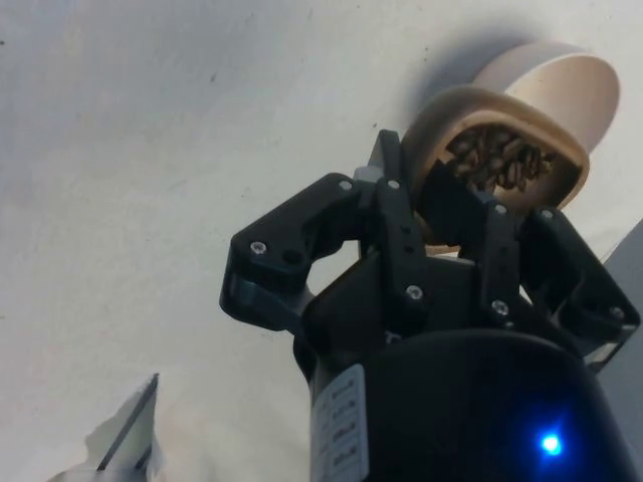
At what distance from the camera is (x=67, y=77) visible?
35.2 centimetres

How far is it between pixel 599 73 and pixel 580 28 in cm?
5.2

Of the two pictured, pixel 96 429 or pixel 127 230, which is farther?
pixel 96 429

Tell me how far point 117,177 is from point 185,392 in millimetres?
272

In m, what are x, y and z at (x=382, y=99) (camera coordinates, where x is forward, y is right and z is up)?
(0.437, 0.042, 0.109)

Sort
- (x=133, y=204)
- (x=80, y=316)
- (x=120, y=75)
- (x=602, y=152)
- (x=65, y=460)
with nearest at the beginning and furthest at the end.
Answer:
(x=120, y=75) < (x=133, y=204) < (x=80, y=316) < (x=602, y=152) < (x=65, y=460)

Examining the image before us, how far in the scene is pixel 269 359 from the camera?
616mm

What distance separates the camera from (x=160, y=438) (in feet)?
2.116

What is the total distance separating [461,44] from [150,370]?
0.383m

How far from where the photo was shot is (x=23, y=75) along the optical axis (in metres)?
0.344

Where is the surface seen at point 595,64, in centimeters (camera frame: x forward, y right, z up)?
(41.3, 18.2, 12.6)

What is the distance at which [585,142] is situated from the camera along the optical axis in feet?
1.545

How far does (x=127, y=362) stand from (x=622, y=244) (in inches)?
21.40

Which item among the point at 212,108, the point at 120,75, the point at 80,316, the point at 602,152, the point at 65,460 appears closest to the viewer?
the point at 120,75

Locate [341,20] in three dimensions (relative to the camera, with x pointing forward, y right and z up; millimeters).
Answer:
(384, 11, 145)

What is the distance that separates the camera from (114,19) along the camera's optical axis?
339 millimetres

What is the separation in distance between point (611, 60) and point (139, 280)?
16.14 inches

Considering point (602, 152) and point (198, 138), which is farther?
point (602, 152)

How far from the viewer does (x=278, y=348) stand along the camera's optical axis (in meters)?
0.609

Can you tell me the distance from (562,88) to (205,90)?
27.0 cm

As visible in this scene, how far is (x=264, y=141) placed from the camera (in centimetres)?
42.8

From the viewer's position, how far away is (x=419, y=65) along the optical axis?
427mm

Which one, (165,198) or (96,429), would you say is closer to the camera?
(165,198)
